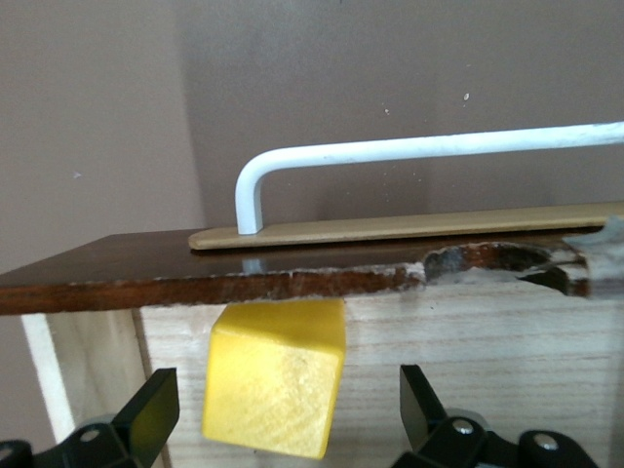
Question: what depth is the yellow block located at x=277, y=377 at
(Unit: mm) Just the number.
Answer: 134

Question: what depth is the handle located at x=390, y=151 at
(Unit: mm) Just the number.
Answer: 133

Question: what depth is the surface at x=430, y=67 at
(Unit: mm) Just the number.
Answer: 247

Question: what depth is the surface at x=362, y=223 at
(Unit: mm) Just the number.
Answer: 150

